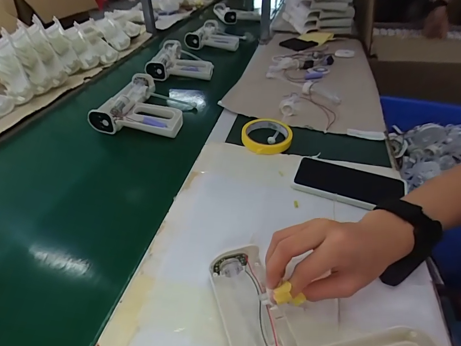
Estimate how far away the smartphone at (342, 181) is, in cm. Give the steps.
Opposite edges: (296, 172), (401, 197)
Real size across the view ≈ 16.6 cm
Apparent size = sqrt((401 - 296)^2 + (197 - 172)^2) = 108 px
Focal length ≈ 290 px
Distance from the camera = focal length * real size / apparent size = 290 * 16.6 / 108 = 44.6 cm
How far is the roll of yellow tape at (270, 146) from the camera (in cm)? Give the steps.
Opposite edges: (241, 136), (292, 136)
Real size across the view ≈ 9.6 cm
Apparent size = 292 - 241 = 51 px
Distance from the camera = focal length * real size / apparent size = 290 * 9.6 / 51 = 54.6 cm
